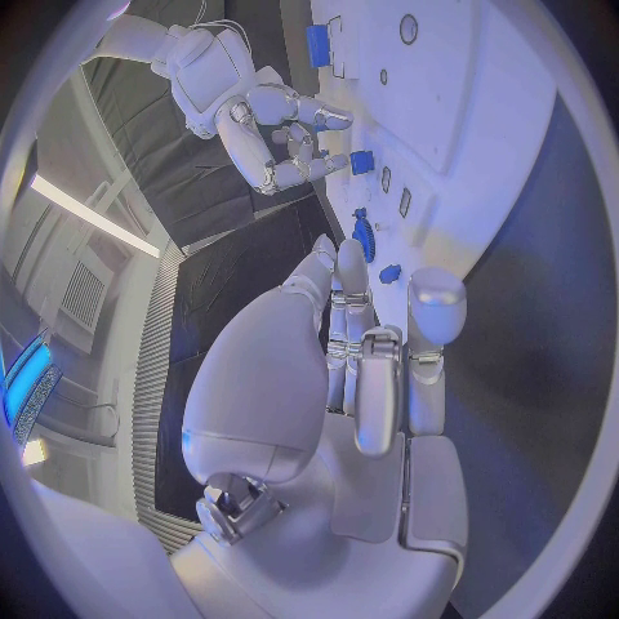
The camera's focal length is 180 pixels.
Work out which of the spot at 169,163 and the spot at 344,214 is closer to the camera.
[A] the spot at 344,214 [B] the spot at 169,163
A

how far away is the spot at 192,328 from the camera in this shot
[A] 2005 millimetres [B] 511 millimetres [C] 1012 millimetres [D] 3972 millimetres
C

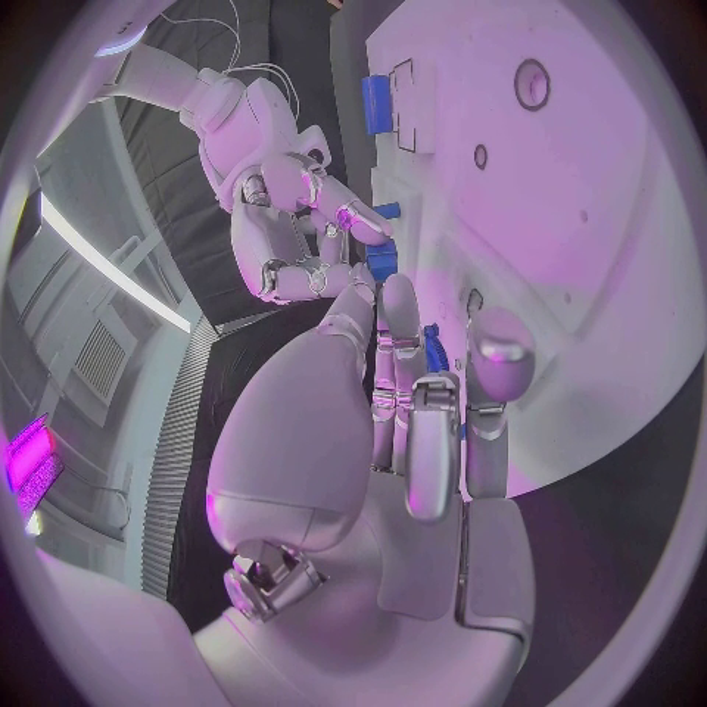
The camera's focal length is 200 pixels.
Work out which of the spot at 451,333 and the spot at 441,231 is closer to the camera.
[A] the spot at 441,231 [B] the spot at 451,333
A

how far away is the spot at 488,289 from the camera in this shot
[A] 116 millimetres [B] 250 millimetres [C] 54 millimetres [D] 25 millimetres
A

